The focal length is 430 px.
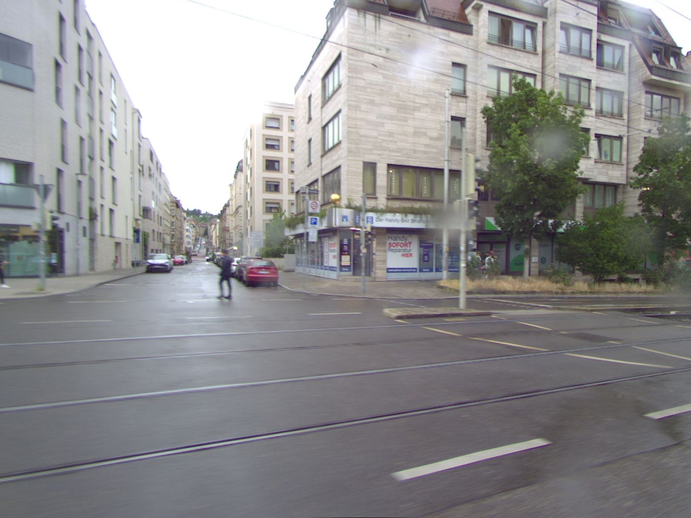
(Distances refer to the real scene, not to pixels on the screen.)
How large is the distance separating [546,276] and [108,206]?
34.9 meters

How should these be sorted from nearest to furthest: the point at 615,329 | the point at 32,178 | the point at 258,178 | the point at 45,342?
the point at 45,342 → the point at 615,329 → the point at 32,178 → the point at 258,178

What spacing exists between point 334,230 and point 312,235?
4.01 meters

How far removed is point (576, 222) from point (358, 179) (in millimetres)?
13090

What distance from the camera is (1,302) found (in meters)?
13.8

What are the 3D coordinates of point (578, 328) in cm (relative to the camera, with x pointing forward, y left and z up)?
(989, -558, -160)

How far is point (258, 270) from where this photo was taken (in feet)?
73.6

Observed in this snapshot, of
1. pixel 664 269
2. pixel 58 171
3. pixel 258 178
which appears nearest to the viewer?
pixel 58 171

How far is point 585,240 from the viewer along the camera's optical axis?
2312cm

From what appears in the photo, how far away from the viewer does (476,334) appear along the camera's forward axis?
8.79 meters

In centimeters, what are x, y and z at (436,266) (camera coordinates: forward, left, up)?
(2572, -562, -43)

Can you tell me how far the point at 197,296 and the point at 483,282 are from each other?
13.8 meters

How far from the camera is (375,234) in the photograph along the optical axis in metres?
24.4

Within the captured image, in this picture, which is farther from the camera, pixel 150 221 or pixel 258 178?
pixel 150 221

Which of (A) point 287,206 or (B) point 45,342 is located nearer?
(B) point 45,342

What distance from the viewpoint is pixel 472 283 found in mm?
21236

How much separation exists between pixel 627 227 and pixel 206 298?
22317mm

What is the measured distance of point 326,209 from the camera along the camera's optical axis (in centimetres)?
2480

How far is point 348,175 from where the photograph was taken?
23721 mm

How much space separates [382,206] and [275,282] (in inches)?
289

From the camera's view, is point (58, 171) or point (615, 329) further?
point (58, 171)

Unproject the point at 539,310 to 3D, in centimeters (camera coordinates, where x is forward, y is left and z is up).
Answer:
(1334, -623, -160)

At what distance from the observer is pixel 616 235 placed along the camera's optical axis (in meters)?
22.8
